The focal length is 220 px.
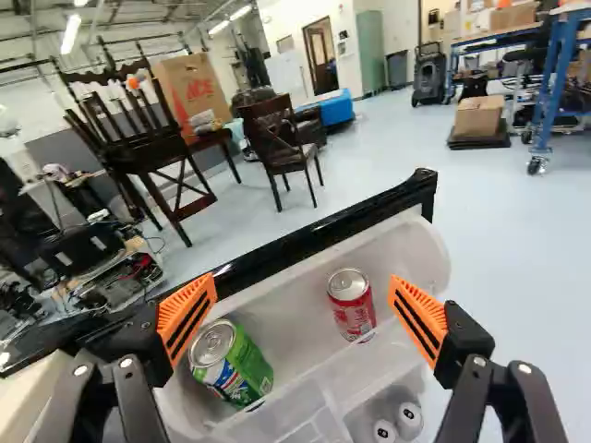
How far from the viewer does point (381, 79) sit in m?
5.92

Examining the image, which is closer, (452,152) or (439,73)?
(452,152)

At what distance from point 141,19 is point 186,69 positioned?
15.979ft

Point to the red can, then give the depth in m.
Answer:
(354, 309), 0.269 m

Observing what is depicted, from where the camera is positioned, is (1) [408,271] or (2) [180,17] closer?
(1) [408,271]

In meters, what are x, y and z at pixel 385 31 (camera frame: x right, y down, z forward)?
(1.979, -4.838, 5.283)

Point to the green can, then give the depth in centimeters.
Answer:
(242, 369), 23.8 centimeters

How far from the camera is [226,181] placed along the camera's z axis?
3.19 meters

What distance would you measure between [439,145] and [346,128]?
6.267 ft

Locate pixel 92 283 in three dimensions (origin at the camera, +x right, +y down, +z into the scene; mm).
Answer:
(-1261, 321, 1294)

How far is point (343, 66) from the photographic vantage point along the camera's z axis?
559.6 cm

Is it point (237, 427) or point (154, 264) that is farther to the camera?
point (154, 264)

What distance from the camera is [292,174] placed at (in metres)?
2.77

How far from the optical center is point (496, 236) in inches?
48.20

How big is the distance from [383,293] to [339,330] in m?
0.10

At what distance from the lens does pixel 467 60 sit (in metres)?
3.23

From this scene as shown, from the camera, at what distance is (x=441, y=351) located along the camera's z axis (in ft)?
0.37

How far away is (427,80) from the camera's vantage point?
354.0cm

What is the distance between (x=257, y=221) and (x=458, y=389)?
200.8 cm
